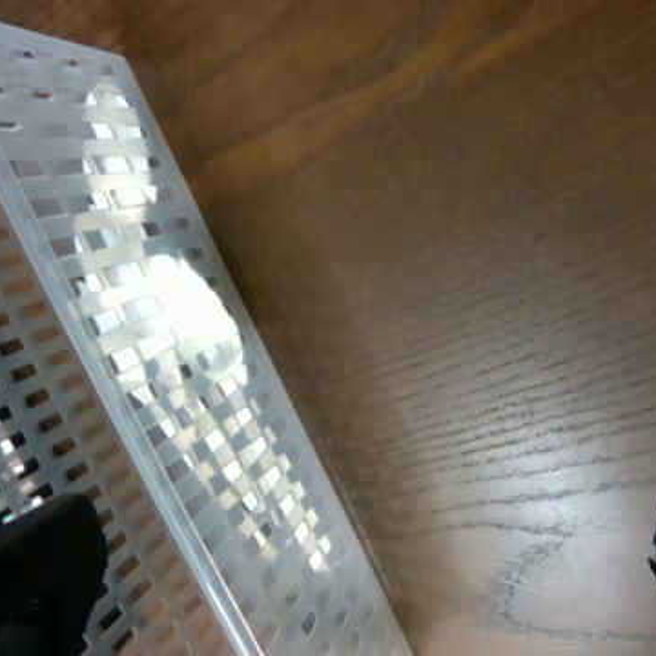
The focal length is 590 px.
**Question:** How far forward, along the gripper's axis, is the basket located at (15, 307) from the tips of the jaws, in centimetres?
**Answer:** Still 18.8 cm.

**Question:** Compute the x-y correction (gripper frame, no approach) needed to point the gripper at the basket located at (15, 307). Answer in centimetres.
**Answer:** To line the gripper up with the basket located at (15, 307) in its own frame, it should move 17.1 cm to the left and 3.8 cm down.

